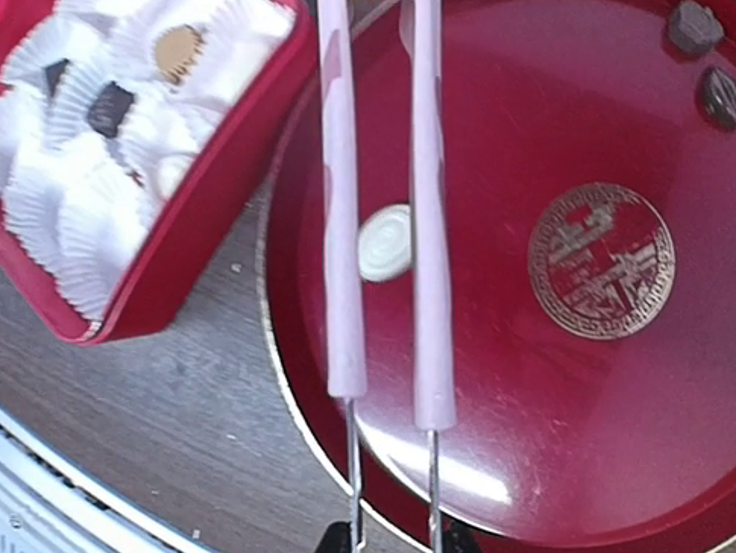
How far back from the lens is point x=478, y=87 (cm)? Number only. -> 22.5
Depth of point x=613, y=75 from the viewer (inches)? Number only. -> 8.4
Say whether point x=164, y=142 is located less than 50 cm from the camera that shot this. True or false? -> true
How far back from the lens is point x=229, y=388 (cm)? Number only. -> 25.1
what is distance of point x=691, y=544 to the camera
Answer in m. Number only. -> 0.189
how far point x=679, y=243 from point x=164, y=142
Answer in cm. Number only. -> 25.7
